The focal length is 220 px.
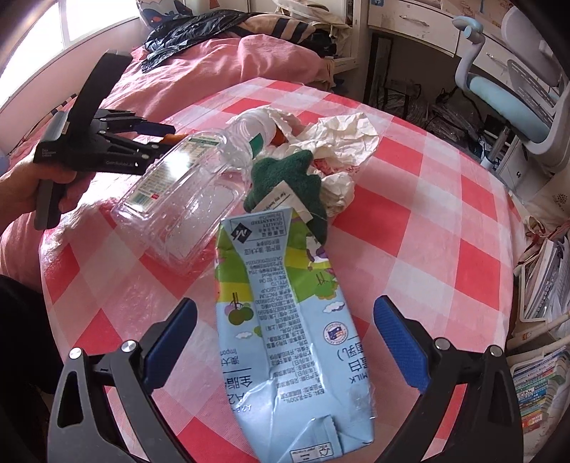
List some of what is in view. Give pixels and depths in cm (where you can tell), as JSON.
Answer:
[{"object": "clear bottle", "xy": [178, 199]}, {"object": "flattened milk carton", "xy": [285, 321], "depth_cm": 9.5}]

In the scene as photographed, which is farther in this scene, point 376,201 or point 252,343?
point 376,201

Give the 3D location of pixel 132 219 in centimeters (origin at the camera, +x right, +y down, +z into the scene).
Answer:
(-8.8, -1.1, 10.5)

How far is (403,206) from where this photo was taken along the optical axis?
176 mm

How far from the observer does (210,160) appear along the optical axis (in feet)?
0.442

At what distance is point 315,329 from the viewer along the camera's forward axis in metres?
0.092

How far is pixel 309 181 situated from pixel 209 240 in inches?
3.41

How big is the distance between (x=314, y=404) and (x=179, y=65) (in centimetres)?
63.8

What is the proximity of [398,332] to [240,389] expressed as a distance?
73mm

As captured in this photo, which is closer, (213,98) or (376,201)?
(376,201)

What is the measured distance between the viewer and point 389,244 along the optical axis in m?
0.156

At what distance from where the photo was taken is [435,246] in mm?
152

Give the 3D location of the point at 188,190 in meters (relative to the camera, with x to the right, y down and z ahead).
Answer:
(-0.059, -0.030, 0.124)

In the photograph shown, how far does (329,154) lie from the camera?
16.4cm

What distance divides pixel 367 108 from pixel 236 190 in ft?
0.830

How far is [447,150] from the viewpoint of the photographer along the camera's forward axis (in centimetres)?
22.8

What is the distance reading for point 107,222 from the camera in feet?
0.572

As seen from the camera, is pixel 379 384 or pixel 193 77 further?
pixel 193 77
